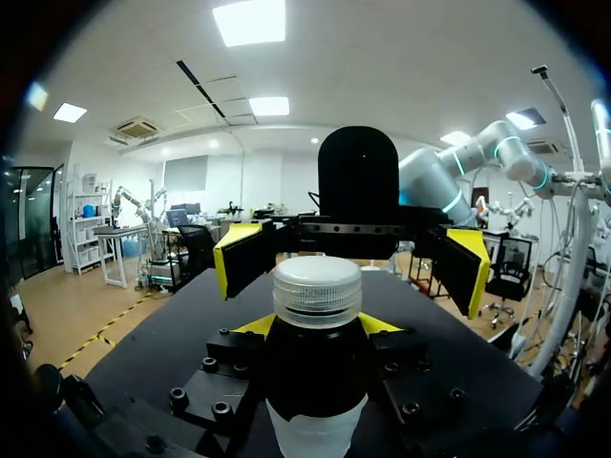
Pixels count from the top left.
Could you estimate how far point (398, 296) is from the camera? Give it in m.
Roughly 0.50 m from the viewpoint.

Please tell me the depth of point (282, 161) as seen from the camera. Give it in m.
Approximately 4.20 m.

I'd like the distance from the camera to point (146, 222). Give it in m.
Looks like 1.92 m.

Depth reading at point (189, 120)? Give it in m.
Point (189, 120) sits about 2.45 m away.

